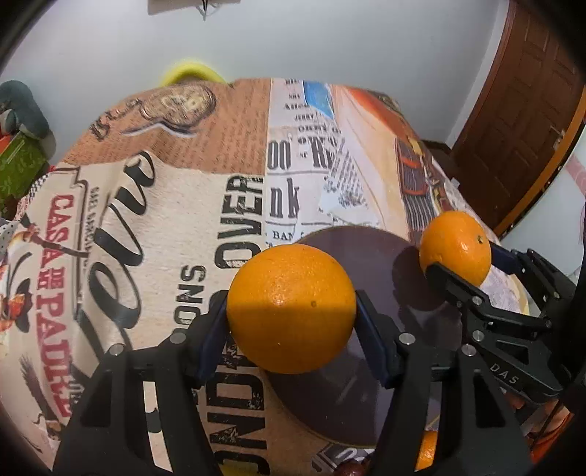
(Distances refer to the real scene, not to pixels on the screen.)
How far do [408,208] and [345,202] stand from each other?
0.09 meters

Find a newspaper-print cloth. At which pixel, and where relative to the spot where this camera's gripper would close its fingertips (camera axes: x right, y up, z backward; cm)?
(176,205), offset (-12.2, 6.6, -8.0)

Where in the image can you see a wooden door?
[520, 121]

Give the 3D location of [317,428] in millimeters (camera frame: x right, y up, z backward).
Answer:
(15, -118, -100)

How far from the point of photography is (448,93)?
1192mm

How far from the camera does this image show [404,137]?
0.33 meters

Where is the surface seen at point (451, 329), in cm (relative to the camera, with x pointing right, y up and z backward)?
(15.0, -8.9, -16.2)

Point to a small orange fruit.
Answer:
(427, 450)

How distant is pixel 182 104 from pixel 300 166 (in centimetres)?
22.3

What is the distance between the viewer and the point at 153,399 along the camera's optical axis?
10.6cm

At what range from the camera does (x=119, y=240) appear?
15.8cm

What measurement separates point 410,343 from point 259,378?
0.11 metres

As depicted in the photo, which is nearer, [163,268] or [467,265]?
[467,265]

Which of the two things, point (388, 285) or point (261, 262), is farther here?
point (388, 285)

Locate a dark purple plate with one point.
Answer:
(370, 256)

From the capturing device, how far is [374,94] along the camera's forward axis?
394 mm

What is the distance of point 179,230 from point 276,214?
10.0cm

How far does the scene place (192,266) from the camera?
179 millimetres

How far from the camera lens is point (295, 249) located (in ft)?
0.35

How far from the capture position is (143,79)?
685 mm

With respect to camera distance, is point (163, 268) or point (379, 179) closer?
point (163, 268)
